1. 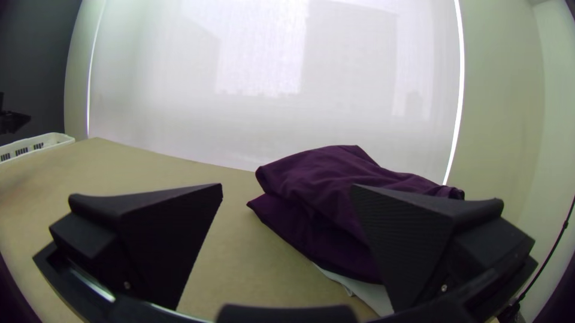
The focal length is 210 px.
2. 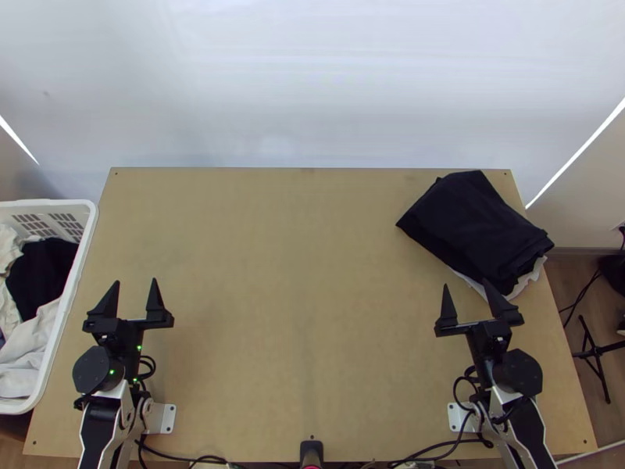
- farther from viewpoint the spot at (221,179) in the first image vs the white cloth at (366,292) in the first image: spot at (221,179) in the first image
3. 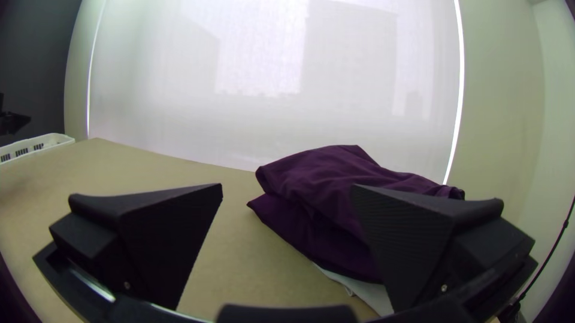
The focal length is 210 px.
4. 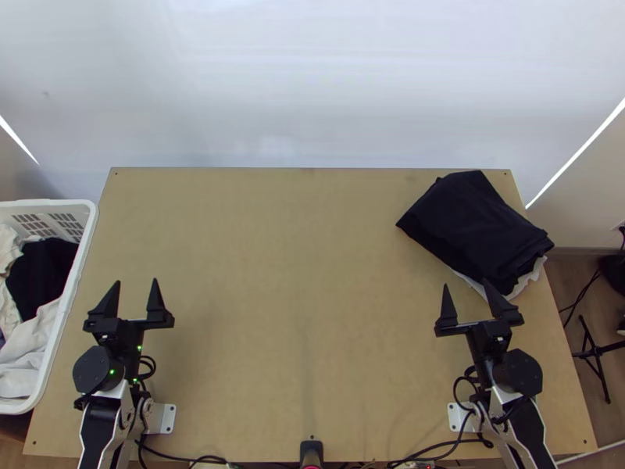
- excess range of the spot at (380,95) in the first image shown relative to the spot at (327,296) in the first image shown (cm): 43.7
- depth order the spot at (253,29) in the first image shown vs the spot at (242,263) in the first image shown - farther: spot at (253,29) in the first image shown
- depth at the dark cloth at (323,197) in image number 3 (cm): 23.5
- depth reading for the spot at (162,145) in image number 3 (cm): 73.7
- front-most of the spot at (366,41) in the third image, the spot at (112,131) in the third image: spot at (366,41) in the third image
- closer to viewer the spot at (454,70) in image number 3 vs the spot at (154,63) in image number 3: spot at (454,70) in image number 3
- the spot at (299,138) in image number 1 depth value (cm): 67.1
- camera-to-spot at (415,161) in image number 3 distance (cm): 63.7
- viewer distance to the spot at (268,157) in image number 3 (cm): 69.1
